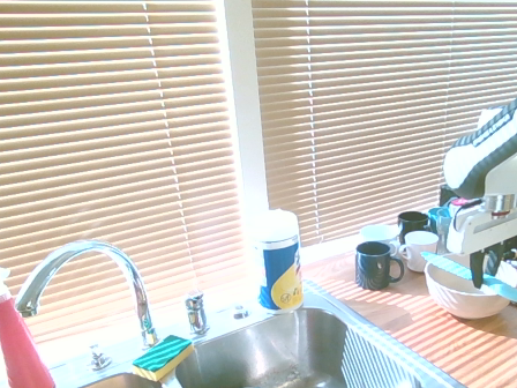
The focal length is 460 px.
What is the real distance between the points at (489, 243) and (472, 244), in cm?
4.9
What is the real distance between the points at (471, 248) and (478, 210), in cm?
7.0
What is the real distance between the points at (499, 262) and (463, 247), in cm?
13.4
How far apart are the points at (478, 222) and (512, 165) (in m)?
0.158
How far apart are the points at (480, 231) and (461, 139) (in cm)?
20.7
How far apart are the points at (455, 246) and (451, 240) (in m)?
0.012
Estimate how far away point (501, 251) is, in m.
0.897
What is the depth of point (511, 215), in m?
0.868
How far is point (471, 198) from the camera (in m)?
0.714
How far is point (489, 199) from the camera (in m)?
0.808
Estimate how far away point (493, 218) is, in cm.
84.3
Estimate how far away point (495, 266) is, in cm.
90.8
